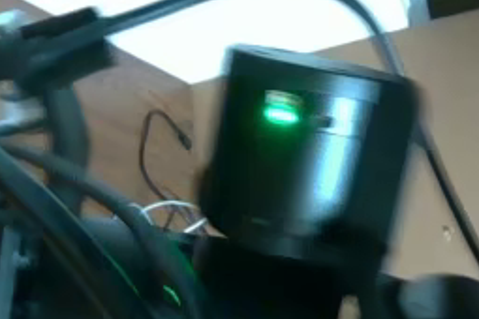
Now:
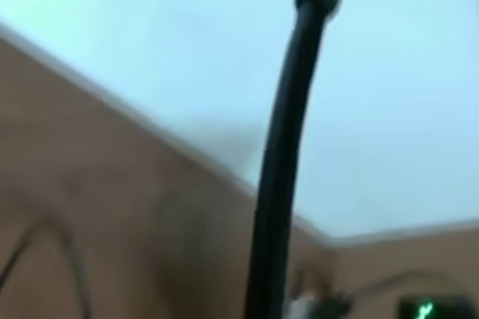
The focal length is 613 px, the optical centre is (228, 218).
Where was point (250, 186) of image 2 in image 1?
hidden
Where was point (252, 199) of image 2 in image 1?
hidden
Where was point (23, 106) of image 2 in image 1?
out of view
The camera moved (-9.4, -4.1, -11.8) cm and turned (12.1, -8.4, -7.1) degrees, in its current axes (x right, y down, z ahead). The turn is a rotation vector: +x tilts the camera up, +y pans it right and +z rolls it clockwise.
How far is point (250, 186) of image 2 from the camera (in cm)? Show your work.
Match in image 1: hidden, so can't triangulate
Depth: about 83.9 cm
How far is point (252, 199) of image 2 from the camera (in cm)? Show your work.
Match in image 1: hidden, so can't triangulate
Depth: about 83.7 cm
